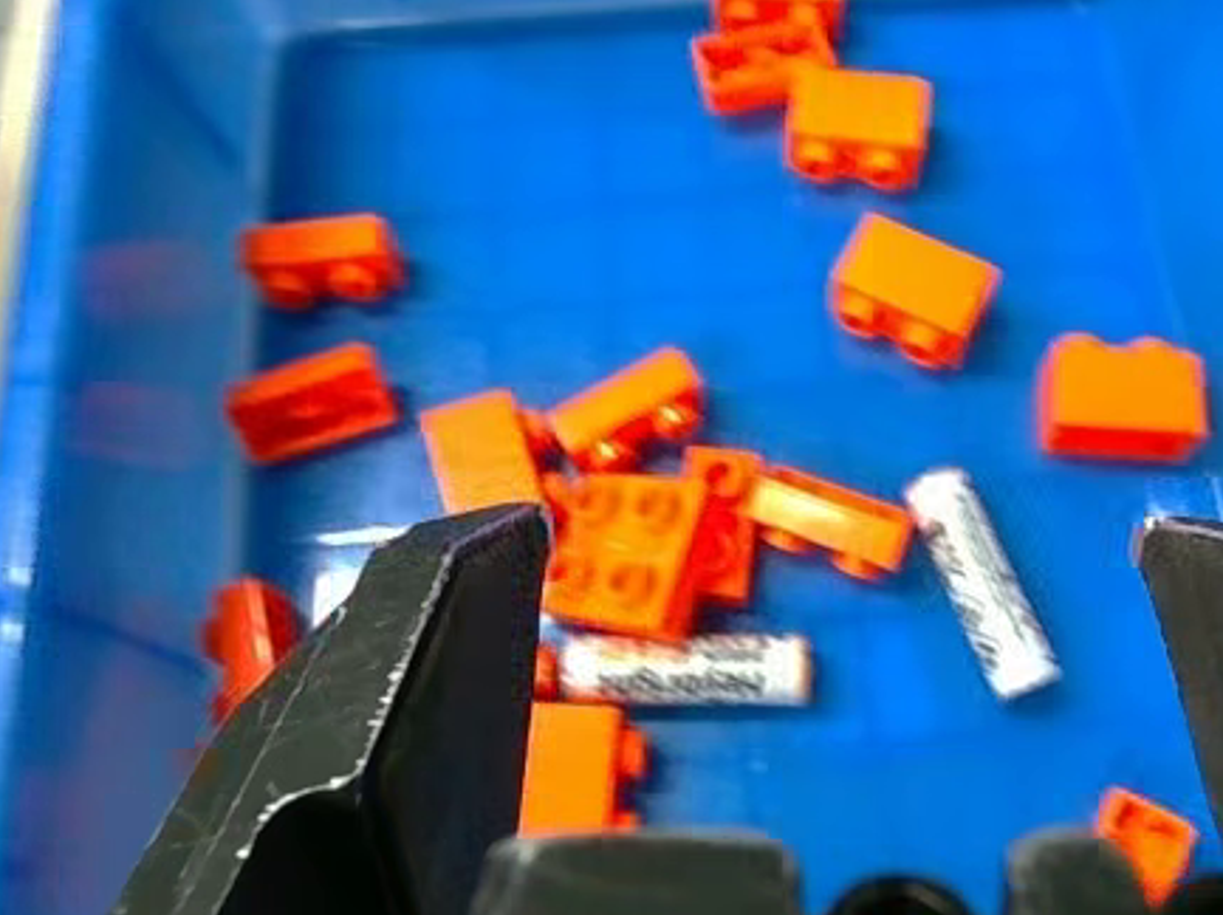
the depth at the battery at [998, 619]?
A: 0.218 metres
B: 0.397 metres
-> A
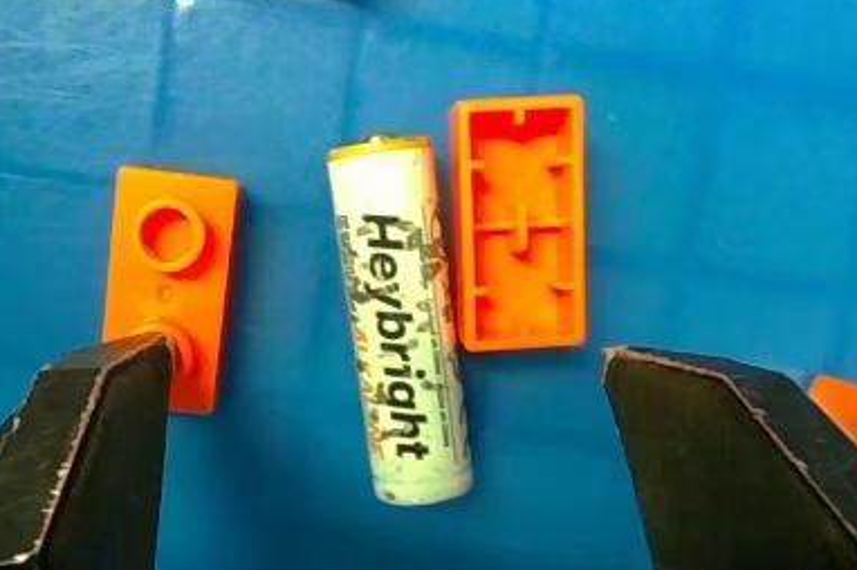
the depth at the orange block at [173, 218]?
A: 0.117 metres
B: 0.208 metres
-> A
